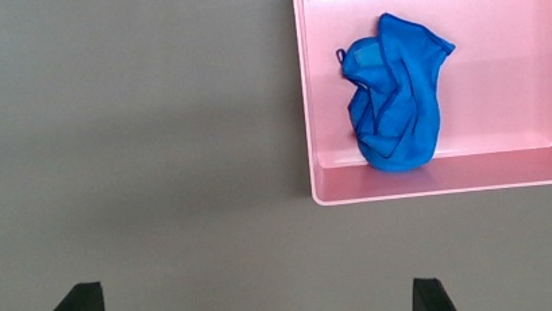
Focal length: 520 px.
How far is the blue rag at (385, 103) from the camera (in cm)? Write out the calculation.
Physical size ≈ 18.0 cm
Edges: (374, 167), (401, 20)
Size in pixels = sqrt((401 - 374)^2 + (167 - 20)^2) = 149 px
Distance = focal length * physical size / size in pixels = 520 * 18.0 / 149 = 62.8 cm
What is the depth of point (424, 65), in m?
0.613
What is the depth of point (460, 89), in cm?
64.3
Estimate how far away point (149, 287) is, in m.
0.688
